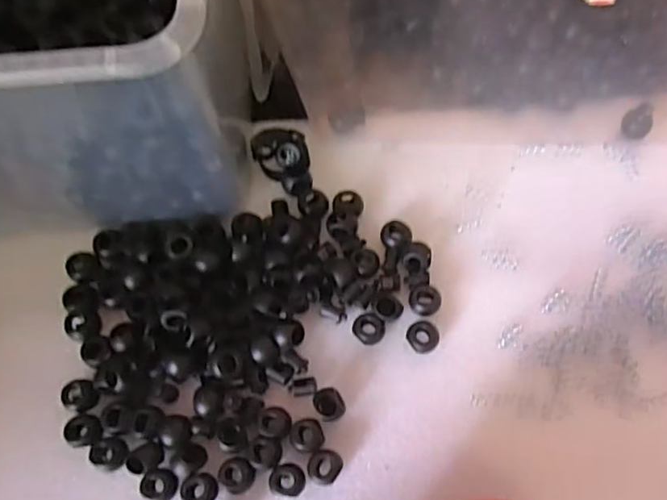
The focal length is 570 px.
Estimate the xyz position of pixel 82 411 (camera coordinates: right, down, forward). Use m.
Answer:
(-0.128, 0.087, 0.310)

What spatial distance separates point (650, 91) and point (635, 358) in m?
0.177

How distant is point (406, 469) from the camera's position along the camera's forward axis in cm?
27.7

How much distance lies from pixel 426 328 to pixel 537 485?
100 millimetres

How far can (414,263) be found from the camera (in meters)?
0.312

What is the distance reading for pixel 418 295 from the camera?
30.7cm

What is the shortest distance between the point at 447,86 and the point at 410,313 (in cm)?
15.6

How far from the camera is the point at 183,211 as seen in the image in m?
0.339

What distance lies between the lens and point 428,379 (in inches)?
11.53

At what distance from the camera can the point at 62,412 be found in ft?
1.008

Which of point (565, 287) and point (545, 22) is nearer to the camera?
point (565, 287)

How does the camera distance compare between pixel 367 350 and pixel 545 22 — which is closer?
pixel 367 350

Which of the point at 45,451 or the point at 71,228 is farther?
the point at 71,228

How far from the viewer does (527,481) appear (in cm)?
26.3

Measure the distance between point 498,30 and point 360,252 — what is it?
17.3 centimetres

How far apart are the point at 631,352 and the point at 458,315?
9.6cm

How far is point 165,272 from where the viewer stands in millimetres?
330

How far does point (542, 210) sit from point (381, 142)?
10.8 cm

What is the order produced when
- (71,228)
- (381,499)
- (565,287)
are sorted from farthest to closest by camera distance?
(71,228), (565,287), (381,499)

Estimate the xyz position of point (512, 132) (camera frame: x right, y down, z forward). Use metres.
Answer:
(0.113, -0.071, 0.353)

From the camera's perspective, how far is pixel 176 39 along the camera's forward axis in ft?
0.717

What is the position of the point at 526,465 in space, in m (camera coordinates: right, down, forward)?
(0.099, 0.111, 0.266)

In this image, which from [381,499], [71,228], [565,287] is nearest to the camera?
[381,499]
